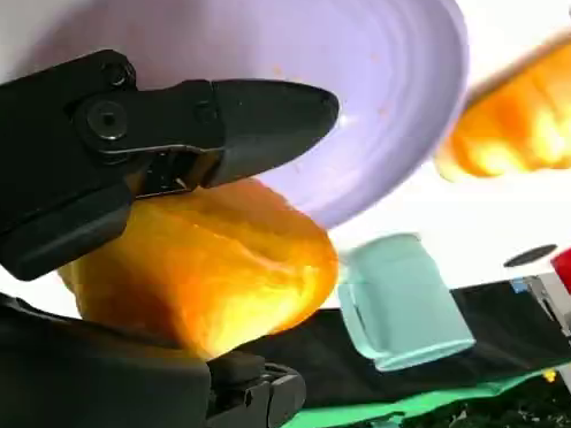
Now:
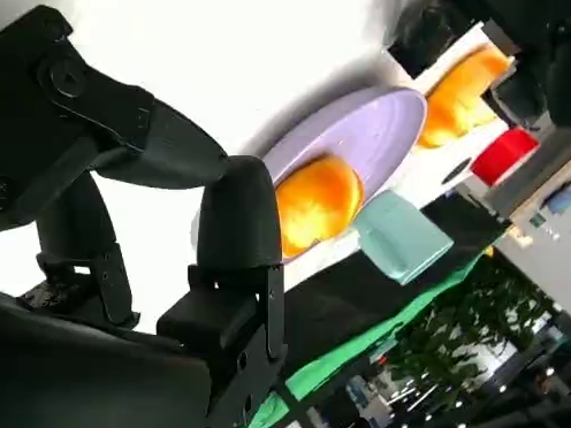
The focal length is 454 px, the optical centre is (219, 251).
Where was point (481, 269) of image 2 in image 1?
[536, 392]
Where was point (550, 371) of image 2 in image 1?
out of view
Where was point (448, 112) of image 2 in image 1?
[522, 115]
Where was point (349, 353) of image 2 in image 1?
[328, 421]
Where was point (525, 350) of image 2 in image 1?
out of view
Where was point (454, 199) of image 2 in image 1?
[523, 298]
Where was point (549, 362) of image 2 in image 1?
out of view
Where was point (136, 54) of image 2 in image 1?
out of view
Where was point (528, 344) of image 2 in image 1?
out of view
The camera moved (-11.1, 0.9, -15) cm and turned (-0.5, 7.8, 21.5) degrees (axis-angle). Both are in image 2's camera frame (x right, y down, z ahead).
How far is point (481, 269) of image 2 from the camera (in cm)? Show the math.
Same point in image 1: (536, 392)
Lens distortion: small
With the camera's turn undone = (536, 392) rotated by (0.5, -7.8, -21.5) degrees = (478, 272)
Shift in x = 478 - 481 = -3 px, too small to triangulate
Depth ≈ 413.8 cm
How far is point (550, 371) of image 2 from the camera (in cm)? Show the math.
Same point in image 1: out of view, so can't triangulate
Depth ≈ 428.1 cm
